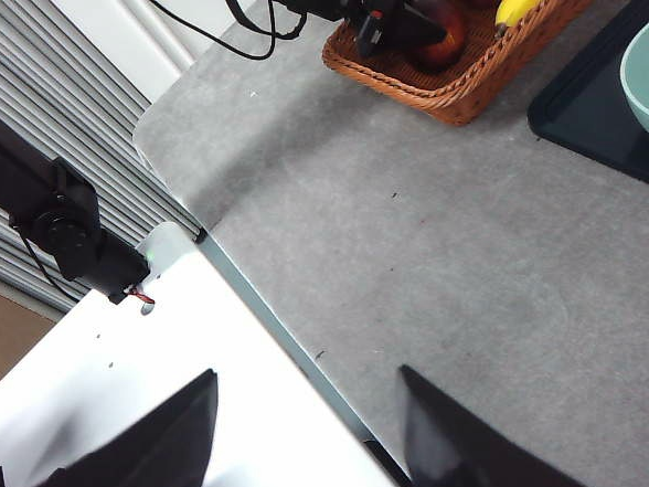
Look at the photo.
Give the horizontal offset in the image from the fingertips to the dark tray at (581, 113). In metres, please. Maybe 0.215 metres to the right.
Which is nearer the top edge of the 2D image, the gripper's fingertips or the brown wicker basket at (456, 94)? The brown wicker basket at (456, 94) is nearer the top of the 2D image than the gripper's fingertips.
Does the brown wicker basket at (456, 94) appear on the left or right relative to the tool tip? From what I can see, right.
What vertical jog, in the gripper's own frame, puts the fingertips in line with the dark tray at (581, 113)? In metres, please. The TCP, moving up or down in the end effector's frame to center on the dark tray at (581, 113), needs to go 0.040 metres up.
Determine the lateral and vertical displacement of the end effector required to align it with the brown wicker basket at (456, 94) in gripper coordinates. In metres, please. Shift 0.116 metres to the right and 0.054 metres up.
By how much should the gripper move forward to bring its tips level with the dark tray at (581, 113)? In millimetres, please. About 301 millimetres.
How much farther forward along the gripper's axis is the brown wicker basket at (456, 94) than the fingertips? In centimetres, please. About 30.1 centimetres, forward only.
